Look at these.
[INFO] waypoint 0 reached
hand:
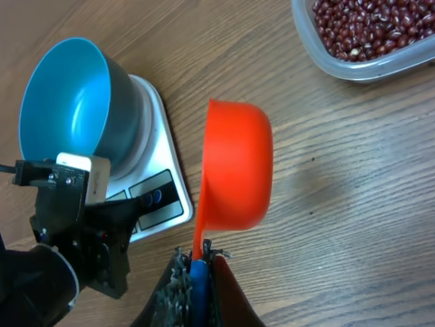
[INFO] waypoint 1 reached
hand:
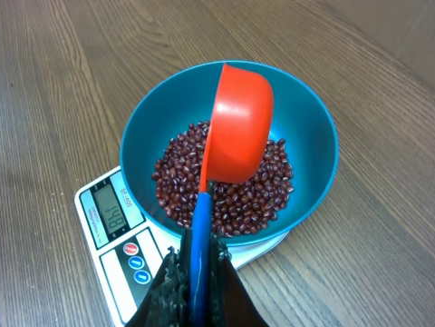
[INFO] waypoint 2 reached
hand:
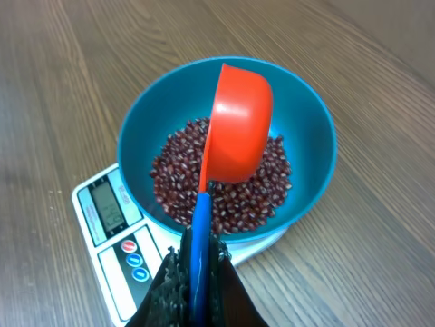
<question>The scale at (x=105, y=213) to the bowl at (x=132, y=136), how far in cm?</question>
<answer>That's roughly 9.6 cm.</answer>
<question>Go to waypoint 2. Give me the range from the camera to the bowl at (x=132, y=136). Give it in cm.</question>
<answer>About 24.6 cm from the camera.</answer>
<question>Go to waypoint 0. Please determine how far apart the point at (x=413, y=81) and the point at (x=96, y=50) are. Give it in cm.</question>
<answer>Estimated: 30.7 cm.</answer>
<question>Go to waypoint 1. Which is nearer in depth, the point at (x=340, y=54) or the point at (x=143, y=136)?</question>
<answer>Looks like the point at (x=143, y=136).</answer>
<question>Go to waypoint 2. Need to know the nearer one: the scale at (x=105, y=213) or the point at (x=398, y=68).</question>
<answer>The scale at (x=105, y=213) sits closer.</answer>
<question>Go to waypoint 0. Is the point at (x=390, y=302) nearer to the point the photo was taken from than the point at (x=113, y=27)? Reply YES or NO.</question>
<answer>YES</answer>
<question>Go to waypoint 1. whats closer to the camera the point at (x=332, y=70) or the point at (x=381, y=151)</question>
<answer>The point at (x=381, y=151).</answer>
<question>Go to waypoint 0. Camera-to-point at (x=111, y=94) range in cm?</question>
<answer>About 28.4 cm from the camera.</answer>
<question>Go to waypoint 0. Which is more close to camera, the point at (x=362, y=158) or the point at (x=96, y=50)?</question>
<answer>The point at (x=362, y=158) is nearer the lens.</answer>
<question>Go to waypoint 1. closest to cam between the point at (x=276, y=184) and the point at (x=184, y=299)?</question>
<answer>The point at (x=184, y=299), by the look of it.</answer>
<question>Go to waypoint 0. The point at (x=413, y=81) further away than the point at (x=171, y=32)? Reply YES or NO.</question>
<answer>NO</answer>
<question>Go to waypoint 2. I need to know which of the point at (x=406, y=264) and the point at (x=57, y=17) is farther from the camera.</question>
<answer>It would be the point at (x=57, y=17).</answer>
